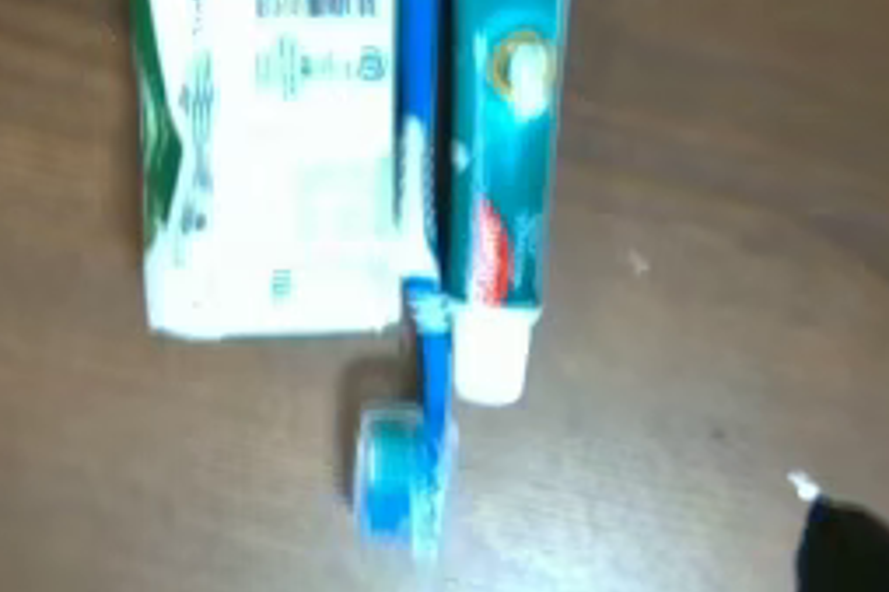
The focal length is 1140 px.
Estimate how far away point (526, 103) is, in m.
0.252
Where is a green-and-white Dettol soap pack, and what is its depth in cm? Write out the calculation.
Position in the image: (260, 8)
Edges: (146, 137), (394, 134)
Size in pixels = sqrt((394 - 146)^2 + (137 - 134)^2) = 248 px
True size ≈ 5.3 cm
Depth = focal length * true size / size in pixels = 1140 * 5.3 / 248 = 24.4 cm
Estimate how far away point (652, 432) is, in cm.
29.1
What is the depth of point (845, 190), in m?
0.282
